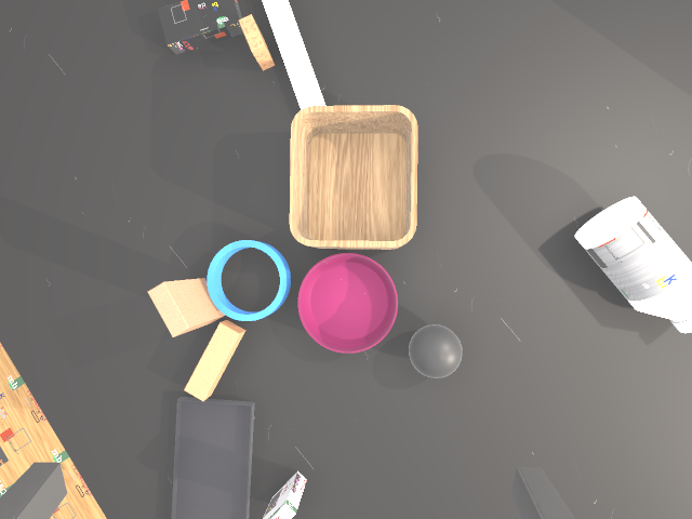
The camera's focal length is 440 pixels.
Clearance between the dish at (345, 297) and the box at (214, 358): 2.9 inches
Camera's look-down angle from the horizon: 86 deg
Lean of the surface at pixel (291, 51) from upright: 90 deg
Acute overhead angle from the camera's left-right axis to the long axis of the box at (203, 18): 15 deg
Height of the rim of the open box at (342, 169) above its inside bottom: 2.9 inches
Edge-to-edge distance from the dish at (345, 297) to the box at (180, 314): 3.7 inches
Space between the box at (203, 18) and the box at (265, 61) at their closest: 0.5 inches
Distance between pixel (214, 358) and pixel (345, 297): 6.4 inches
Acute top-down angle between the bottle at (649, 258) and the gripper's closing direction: 50 deg
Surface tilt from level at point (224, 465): 0 deg
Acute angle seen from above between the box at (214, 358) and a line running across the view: 62 deg
